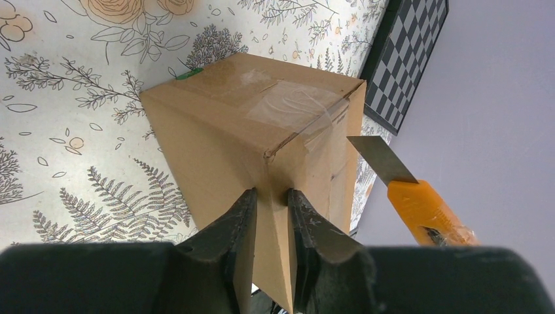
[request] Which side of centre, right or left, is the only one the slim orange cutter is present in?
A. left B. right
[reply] B
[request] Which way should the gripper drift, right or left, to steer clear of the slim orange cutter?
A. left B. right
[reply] A
